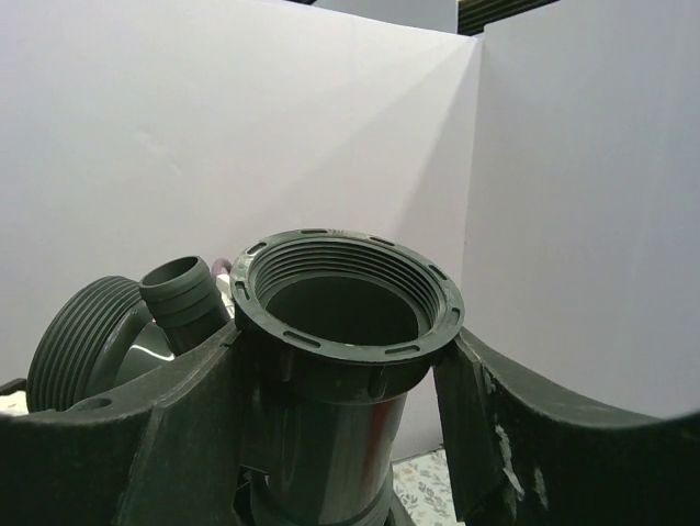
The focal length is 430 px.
### Which has the lower depth value, the point at (285, 100) or the point at (45, 383)?
The point at (45, 383).

### Depth reading at the point at (267, 273) (cm)? Roughly is fine. Spell it out.
Fourteen centimetres.

### The point at (449, 135) farther than the point at (24, 329) by (cm)? Roughly is fine. Spell it out.
Twenty-five centimetres.

### Need the closer of the point at (22, 36) and the point at (108, 359) to the camera.
The point at (108, 359).

### How far would I have to move to get from the point at (45, 383) to the point at (285, 100) in a straight line (cm)? Roughly is fine. Spell it out.
Seventy-two centimetres.

